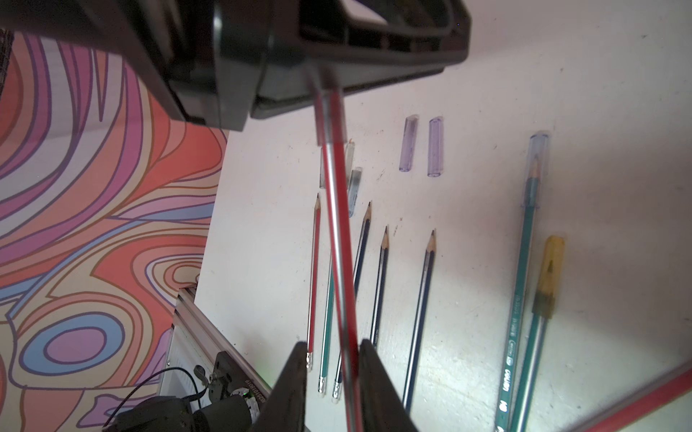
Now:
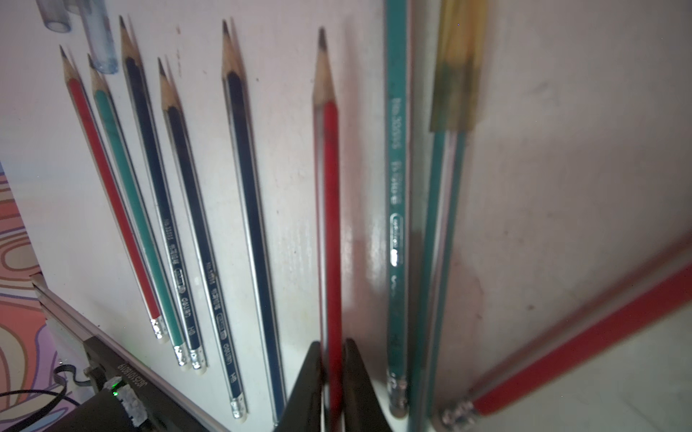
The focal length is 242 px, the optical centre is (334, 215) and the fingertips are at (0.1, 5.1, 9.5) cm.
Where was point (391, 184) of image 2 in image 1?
[511, 327]
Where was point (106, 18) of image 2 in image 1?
[356, 195]
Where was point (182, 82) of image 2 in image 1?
[393, 238]
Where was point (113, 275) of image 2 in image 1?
[275, 314]
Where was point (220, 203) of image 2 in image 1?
[396, 300]
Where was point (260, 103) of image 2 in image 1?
[440, 265]
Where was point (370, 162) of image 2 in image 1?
[498, 312]
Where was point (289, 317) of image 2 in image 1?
[425, 378]
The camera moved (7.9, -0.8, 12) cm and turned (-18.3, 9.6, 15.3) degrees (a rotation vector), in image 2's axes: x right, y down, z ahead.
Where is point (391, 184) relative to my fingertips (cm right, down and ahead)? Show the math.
Same point in image 1: (511, 327)
Lens distortion: small
Without the rotation = (511, 327) rotated by (18.3, -9.6, -15.3) degrees = (457, 200)
Shift in x = 457 - 391 = 66 px
Pixels from centre = 457 - 334 = 123 px
Depth = (focal length * move right - pixels from centre * move ahead) / shift = (242 * 7.9 - 123 * 12) / 66 = (1911.8 - 1476) / 66 = 435.8 / 66 = 6.6 cm
Right of the camera = (x - centre x) * depth / focal length = (391 - 334) * 6.6 / 242 = 1.6 cm
Down from the camera = (y - centre y) * depth / focal length = (184 - 215) * 6.6 / 242 = -0.8 cm
From the fingertips = (right, down, depth) - fingertips = (1.6, -0.8, 6.6) - (0.1, 5.1, 9.5) = (1.5, -5.9, -2.9) cm
If I closed now, would that point be between the fingertips? no
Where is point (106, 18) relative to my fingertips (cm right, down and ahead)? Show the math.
Same point in image 1: (356, 195)
Lens distortion: small
Without the rotation = (356, 195) rotated by (18.3, -9.6, -15.3) degrees = (298, 113)
Shift in x = 298 - 106 = 192 px
Pixels from centre = 298 - 334 = -36 px
Depth = (focal length * move right - pixels from centre * move ahead) / shift = (242 * 7.9 - (-36) * 12) / 192 = (1911.8 - (-432)) / 192 = 2343.8 / 192 = 12.2 cm
Right of the camera ≈ -11.6 cm
Down from the camera ≈ -9.3 cm
From the fingertips = (right, down, depth) - fingertips = (-11.6, -9.3, 12.2) - (0.1, 5.1, 9.5) = (-11.7, -14.4, 2.7) cm
If I closed now, would that point be between the fingertips? no
